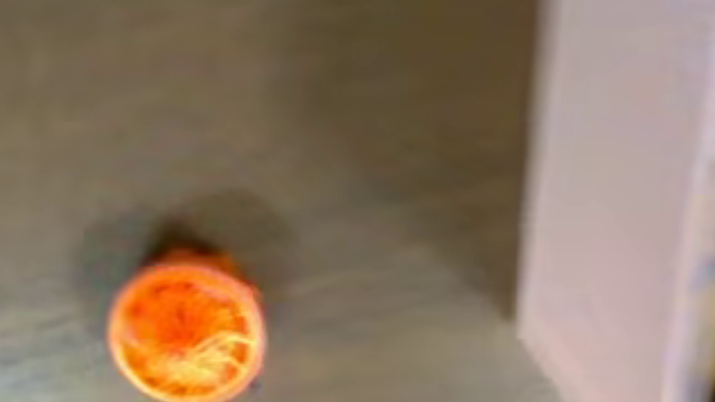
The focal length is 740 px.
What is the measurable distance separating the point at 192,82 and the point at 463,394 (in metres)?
0.151

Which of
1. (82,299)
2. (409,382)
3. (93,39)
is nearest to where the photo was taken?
(93,39)

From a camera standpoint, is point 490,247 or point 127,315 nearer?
point 127,315

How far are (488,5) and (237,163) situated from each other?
93mm

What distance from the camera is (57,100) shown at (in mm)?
233

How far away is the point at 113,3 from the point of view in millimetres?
227

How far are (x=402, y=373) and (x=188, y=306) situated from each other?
8.8 centimetres

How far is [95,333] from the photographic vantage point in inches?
10.08

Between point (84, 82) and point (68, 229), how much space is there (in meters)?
0.052

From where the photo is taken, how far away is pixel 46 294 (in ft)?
0.820

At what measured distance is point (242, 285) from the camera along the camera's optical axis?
0.244 metres

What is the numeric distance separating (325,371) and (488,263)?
70mm

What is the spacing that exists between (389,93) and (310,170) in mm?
36

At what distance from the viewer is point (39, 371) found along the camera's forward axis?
10.15 inches

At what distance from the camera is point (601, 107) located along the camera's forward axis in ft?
0.700

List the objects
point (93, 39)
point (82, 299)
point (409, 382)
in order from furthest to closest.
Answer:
1. point (409, 382)
2. point (82, 299)
3. point (93, 39)

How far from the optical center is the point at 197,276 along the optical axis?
0.232 metres

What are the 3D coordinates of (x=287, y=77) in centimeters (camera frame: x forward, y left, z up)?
(24.0, 2.3, 4.0)

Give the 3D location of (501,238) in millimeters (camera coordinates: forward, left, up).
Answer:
(264, -48, -13)

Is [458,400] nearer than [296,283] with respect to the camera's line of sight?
No

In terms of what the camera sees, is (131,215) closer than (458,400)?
Yes

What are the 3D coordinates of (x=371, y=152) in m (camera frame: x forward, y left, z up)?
(0.250, -0.003, 0.016)

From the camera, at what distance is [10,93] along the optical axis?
23.0 cm
